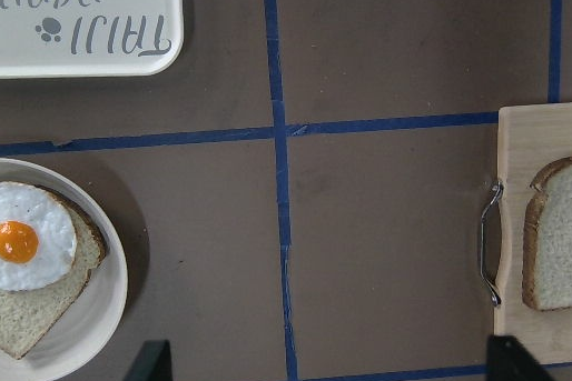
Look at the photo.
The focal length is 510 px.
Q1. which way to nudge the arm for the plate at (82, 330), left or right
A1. left

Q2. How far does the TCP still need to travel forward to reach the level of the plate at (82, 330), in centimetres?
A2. roughly 28.4cm

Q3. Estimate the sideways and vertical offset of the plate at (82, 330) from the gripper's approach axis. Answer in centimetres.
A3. 19.3cm left, 11.6cm down

